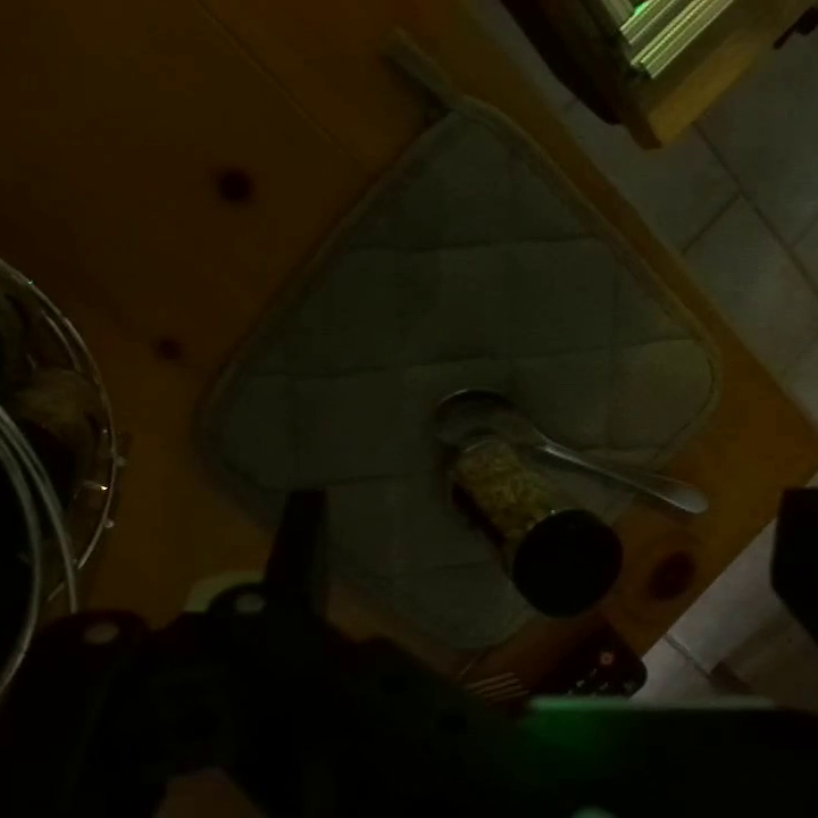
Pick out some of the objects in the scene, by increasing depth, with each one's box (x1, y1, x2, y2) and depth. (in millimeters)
1. spice jar: [451, 435, 623, 617]; 335 mm
2. gray quilted pot holder: [198, 70, 718, 650]; 380 mm
3. metal spoon: [434, 390, 709, 515]; 393 mm

